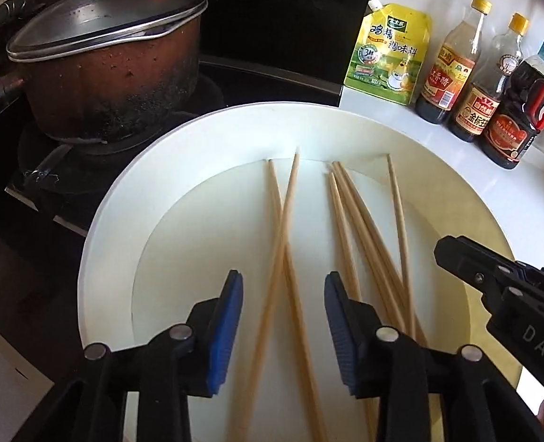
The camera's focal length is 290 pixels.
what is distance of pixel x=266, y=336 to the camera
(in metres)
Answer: About 0.171 m.
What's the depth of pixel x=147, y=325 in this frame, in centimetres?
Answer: About 16.3 cm.
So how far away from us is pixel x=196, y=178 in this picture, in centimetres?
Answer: About 23.0 cm.
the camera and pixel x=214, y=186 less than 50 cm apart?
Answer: Yep.
